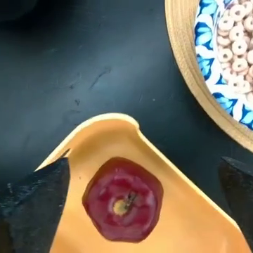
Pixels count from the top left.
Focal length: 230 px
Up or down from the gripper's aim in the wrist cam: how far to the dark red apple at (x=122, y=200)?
Down: 47 millimetres.
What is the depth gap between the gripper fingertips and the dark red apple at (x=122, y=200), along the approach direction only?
37 millimetres.
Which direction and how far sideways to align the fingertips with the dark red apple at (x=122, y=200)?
Left: 12 millimetres.
